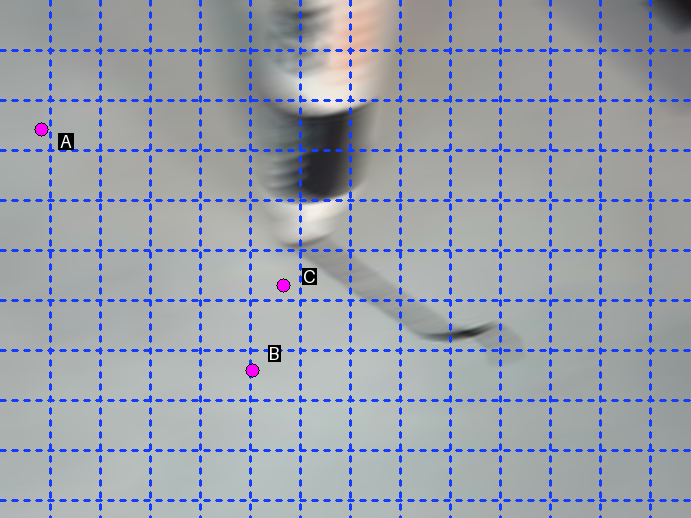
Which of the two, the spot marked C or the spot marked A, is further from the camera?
My answer is the spot marked C.
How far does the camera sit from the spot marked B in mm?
160 millimeters.
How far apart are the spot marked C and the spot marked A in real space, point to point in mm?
It comes to 55 millimeters.
